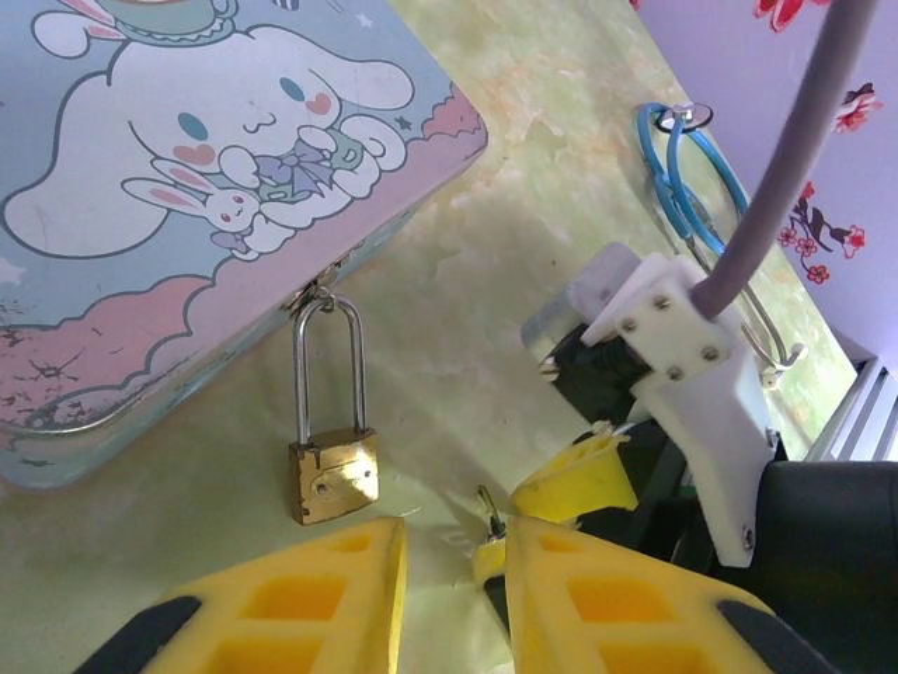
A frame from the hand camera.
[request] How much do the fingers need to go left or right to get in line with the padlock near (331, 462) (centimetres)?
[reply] 4.0 centimetres left
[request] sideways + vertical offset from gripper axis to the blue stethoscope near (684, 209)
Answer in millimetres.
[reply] 170 millimetres right, then 47 millimetres down
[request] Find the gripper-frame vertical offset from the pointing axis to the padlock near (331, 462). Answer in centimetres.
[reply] 4.9 centimetres down
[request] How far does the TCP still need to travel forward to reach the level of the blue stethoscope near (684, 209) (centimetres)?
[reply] roughly 34.5 centimetres
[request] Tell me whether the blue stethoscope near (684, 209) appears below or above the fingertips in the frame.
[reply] above
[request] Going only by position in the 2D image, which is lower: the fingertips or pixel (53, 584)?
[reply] pixel (53, 584)
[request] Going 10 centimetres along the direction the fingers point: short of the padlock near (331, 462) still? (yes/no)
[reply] no
